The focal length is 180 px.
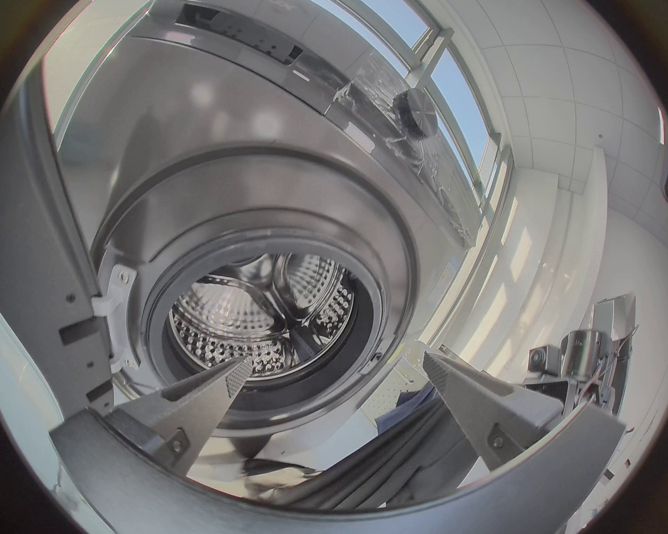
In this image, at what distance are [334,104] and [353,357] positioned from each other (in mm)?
350

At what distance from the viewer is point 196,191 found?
0.365 feet

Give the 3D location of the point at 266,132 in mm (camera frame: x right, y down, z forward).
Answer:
(-51, -101, 112)

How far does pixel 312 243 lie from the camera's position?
0.550 feet

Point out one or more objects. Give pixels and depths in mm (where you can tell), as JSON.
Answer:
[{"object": "drum", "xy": [265, 312], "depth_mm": 508}, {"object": "garment", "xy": [390, 465]}]

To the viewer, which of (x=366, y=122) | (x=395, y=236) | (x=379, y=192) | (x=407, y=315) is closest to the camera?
(x=366, y=122)

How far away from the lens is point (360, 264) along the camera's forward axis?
0.206 m

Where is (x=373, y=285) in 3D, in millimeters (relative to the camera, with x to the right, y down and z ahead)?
(50, 24, 229)

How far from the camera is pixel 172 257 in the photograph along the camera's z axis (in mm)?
118

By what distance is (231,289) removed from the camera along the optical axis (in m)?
0.432

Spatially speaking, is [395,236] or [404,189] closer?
[404,189]

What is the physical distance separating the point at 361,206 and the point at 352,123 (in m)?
0.081

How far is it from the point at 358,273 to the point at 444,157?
0.200 meters

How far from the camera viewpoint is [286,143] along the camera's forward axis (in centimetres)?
12.1

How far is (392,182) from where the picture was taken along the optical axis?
17.7 centimetres

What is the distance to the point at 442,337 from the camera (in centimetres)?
193.7

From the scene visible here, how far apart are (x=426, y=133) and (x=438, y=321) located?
223.2cm

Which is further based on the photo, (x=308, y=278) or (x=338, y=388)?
(x=308, y=278)
